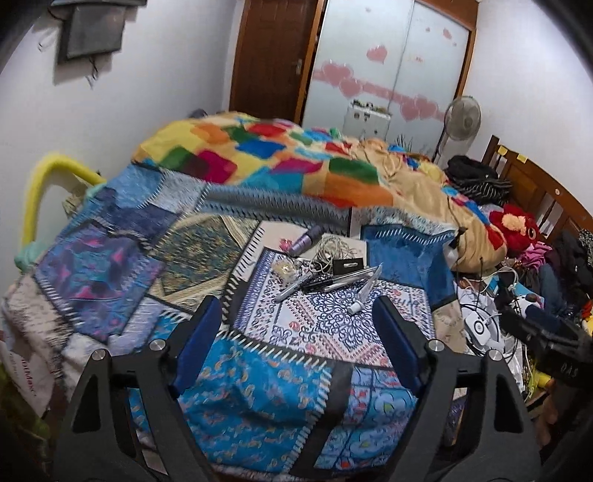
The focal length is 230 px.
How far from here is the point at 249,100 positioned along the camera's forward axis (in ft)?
7.73

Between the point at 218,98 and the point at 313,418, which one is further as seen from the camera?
the point at 218,98

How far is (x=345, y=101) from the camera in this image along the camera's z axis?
1766mm

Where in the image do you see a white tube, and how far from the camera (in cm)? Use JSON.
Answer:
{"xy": [365, 293], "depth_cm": 34.8}

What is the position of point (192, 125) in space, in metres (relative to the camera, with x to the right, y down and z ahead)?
(-0.362, -0.392, 0.658)

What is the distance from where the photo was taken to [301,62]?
2.01 m

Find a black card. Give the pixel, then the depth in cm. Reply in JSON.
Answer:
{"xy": [347, 263], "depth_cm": 36.5}

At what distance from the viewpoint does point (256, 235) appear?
1.384ft

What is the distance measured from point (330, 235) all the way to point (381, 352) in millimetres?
252

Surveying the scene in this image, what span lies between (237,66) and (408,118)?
2009mm

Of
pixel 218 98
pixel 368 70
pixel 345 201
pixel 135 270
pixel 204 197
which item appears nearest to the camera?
pixel 135 270

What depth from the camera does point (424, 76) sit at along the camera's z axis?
4.882 feet

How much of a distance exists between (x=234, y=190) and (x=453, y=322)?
582mm

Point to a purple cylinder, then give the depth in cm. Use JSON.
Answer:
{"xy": [308, 241], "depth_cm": 40.5}

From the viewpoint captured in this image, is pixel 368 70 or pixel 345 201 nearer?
pixel 345 201

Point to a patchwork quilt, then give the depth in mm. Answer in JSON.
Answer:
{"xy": [282, 378], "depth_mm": 238}

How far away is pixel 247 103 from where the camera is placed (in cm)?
237.8

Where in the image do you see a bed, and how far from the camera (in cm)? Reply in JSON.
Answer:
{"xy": [111, 267], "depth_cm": 27.5}

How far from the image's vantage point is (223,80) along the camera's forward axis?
7.007 ft

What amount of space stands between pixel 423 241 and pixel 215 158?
0.62 meters

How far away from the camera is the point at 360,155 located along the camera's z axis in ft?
3.21

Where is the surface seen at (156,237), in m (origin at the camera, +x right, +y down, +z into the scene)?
(-0.273, -0.003, 0.382)
